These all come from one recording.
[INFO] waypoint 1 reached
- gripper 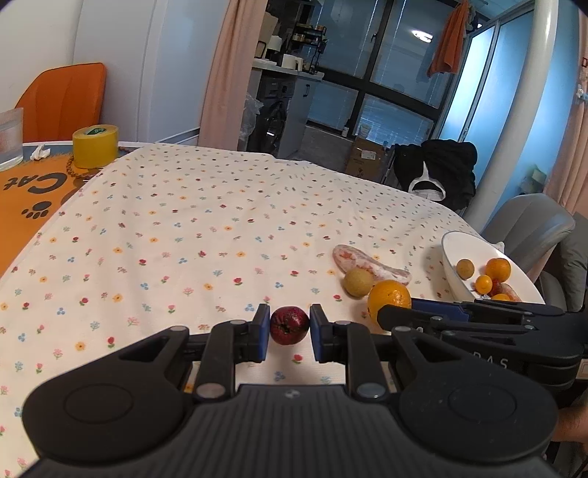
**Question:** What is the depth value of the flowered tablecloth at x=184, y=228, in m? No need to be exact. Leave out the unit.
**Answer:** 0.26

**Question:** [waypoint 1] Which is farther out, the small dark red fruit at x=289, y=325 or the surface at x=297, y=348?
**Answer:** surface at x=297, y=348

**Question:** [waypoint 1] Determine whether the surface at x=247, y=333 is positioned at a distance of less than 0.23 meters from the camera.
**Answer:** yes

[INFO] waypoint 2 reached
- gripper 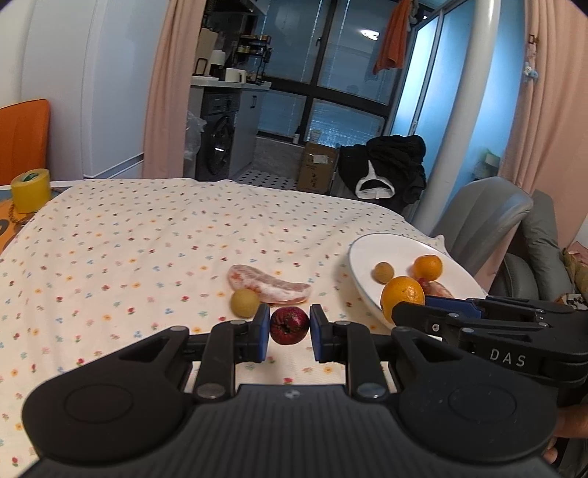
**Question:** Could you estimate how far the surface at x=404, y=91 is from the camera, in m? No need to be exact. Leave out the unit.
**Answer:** 2.01

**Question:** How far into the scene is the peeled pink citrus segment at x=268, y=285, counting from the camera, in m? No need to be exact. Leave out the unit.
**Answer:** 0.26

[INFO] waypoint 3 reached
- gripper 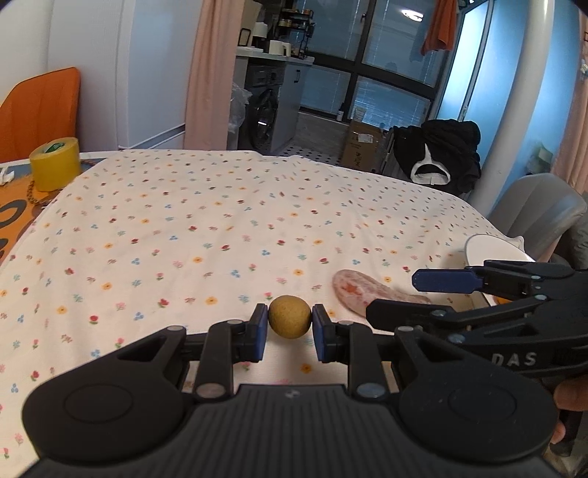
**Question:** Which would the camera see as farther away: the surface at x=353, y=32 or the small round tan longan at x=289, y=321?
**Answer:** surface at x=353, y=32

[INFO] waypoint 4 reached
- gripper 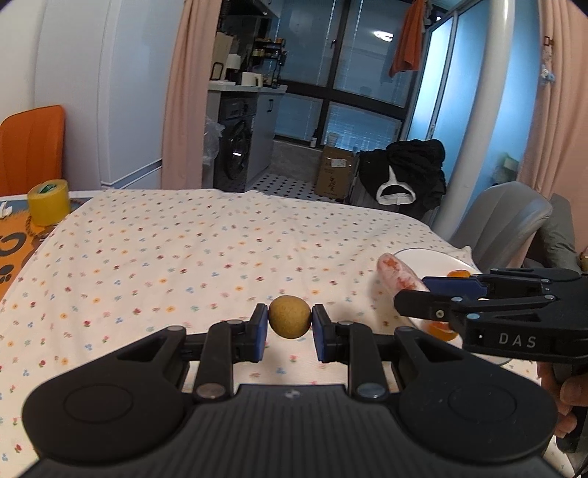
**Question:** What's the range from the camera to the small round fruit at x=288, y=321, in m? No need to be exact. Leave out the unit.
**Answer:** 0.14

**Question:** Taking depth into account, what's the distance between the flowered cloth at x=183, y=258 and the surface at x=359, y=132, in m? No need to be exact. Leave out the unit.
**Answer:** 2.66

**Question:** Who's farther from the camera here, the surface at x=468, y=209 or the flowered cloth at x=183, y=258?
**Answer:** surface at x=468, y=209

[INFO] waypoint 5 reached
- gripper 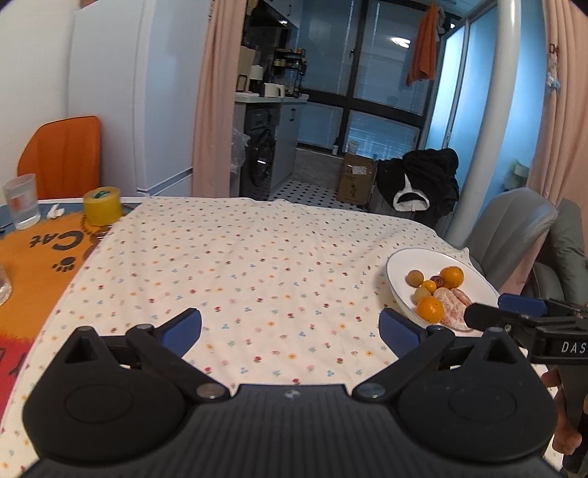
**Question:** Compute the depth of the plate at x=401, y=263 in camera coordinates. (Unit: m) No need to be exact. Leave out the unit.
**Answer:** 0.41

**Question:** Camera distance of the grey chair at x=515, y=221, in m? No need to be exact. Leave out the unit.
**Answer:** 0.90

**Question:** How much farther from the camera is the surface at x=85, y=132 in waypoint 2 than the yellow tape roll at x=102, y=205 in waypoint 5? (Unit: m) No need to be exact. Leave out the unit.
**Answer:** 0.24

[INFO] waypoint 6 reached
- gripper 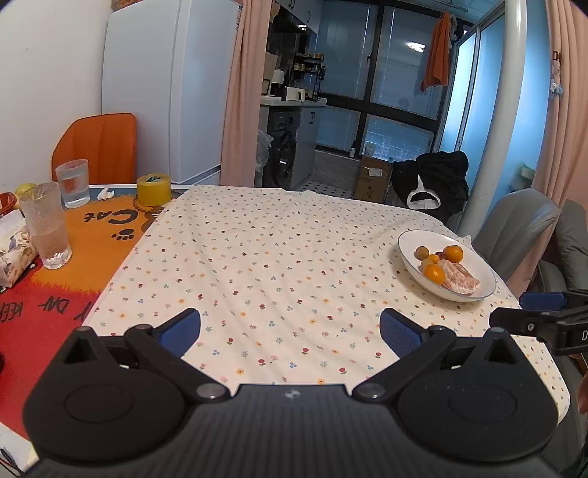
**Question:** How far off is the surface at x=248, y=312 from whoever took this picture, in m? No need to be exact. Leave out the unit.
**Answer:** 0.33

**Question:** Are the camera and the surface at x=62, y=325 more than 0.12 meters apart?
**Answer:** yes

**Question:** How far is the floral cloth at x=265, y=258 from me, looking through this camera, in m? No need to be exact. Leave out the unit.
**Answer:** 0.42

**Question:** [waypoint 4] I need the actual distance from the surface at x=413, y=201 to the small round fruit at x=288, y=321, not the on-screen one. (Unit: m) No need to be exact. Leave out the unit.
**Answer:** 1.16

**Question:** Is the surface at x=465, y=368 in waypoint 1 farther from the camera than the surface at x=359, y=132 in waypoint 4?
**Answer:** no

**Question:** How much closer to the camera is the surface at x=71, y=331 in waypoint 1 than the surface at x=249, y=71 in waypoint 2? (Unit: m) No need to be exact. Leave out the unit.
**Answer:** 2.15

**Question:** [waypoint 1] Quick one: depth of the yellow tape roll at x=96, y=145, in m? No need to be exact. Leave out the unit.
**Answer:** 0.31

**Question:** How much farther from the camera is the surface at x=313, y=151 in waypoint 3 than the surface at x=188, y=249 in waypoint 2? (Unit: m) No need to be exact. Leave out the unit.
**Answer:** 2.27

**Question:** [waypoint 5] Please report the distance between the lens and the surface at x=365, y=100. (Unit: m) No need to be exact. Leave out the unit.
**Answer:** 2.41

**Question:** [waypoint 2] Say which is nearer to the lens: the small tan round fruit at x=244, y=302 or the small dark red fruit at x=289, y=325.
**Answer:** small dark red fruit

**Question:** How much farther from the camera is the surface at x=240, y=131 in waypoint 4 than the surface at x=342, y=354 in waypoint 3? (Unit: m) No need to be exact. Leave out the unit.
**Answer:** 1.61

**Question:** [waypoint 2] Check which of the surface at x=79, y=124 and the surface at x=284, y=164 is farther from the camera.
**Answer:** surface at x=284, y=164

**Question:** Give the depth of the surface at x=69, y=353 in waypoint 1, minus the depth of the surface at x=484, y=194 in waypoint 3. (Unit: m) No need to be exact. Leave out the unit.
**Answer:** -0.91

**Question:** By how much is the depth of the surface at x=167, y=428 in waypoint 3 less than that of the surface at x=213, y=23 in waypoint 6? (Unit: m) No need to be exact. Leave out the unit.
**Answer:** 0.77

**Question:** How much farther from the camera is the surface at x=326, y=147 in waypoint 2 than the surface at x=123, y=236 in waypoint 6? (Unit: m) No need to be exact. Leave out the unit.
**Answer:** 2.02

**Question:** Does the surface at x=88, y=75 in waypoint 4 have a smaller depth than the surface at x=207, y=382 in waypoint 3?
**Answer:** no

